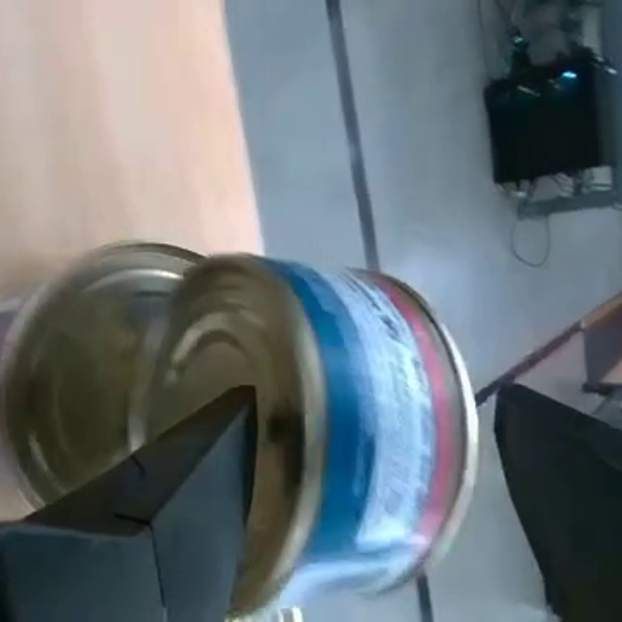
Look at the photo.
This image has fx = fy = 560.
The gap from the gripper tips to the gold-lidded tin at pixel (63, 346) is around 9.0 centimetres.
